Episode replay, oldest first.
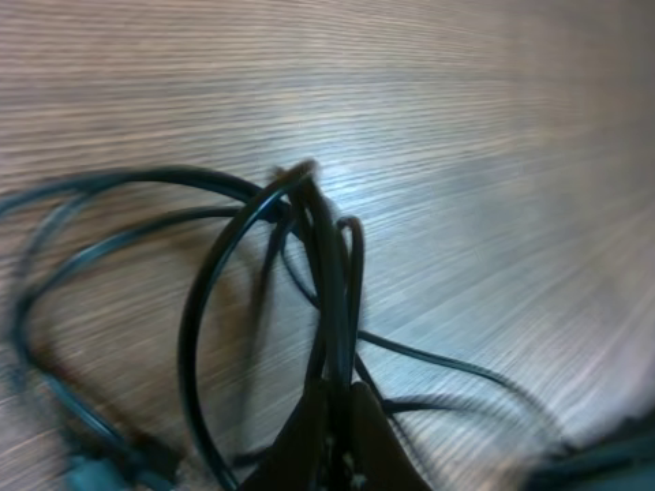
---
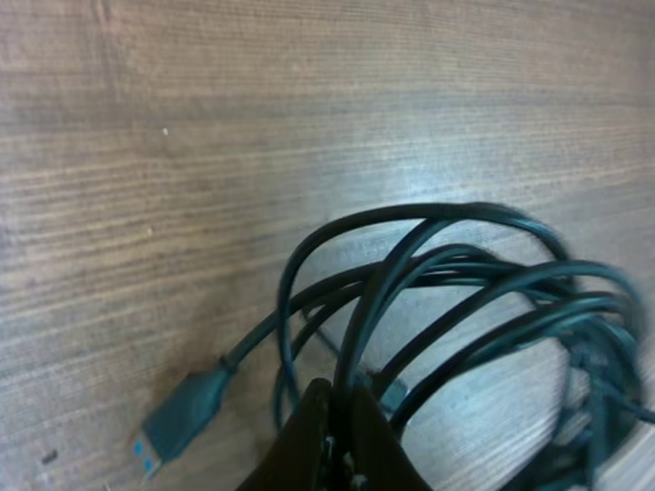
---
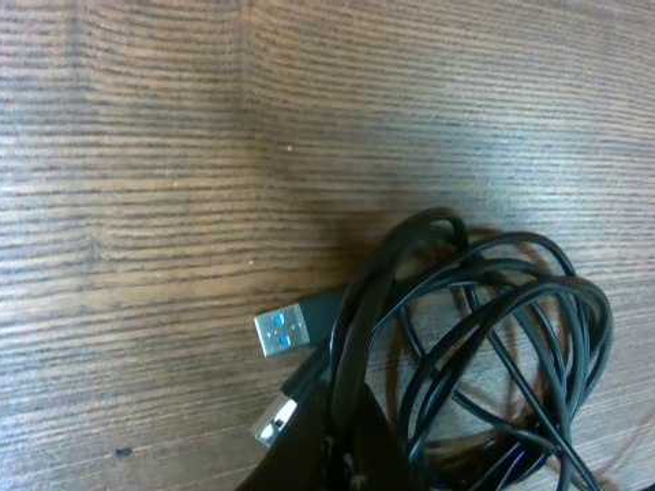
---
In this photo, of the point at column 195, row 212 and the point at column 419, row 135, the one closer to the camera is the point at column 195, row 212.
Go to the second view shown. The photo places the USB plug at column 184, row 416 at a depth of 14.6 centimetres.
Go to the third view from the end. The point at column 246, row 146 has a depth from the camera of 18.2 centimetres.
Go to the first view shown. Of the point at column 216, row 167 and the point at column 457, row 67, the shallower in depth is the point at column 216, row 167.
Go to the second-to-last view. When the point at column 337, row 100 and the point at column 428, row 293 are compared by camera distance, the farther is the point at column 428, row 293.
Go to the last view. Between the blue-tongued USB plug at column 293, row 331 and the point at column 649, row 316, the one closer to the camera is the blue-tongued USB plug at column 293, row 331.
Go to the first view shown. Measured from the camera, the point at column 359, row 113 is 22.2 centimetres away.
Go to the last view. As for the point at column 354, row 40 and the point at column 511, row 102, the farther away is the point at column 511, row 102.
